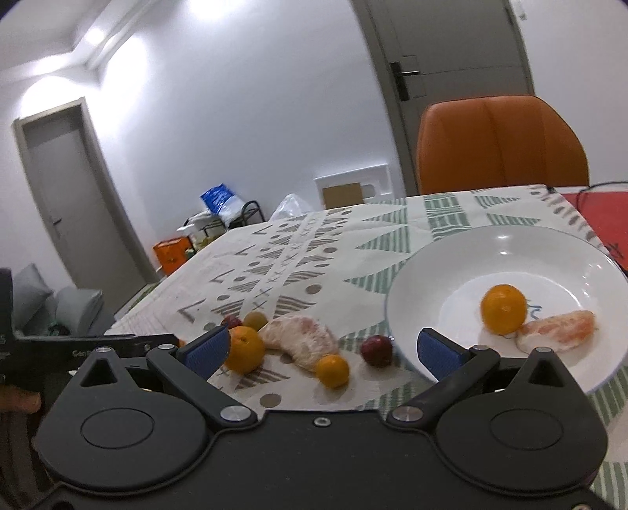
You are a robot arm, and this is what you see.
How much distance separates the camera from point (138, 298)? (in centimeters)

Roughly 239.6 cm.

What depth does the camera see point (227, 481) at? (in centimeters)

Looks like 3.7 cm.

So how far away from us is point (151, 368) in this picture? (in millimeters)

Approximately 73 mm.

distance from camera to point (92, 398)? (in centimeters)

About 4.8 cm from the camera.

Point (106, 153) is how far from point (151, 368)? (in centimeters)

~300.3 cm

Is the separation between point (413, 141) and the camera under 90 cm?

no

